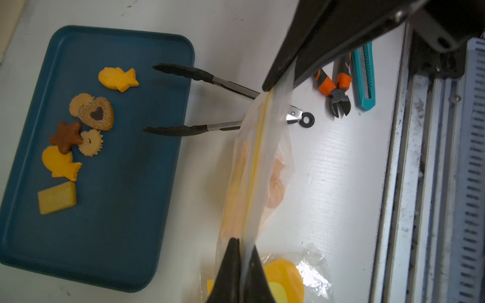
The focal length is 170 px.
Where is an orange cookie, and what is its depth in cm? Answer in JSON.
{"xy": [96, 115], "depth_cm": 27.0}
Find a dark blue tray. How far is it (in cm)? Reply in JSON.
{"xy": [95, 243], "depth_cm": 25.8}
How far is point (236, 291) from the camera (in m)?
0.065
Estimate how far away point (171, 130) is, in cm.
24.8
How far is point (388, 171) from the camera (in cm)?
25.1
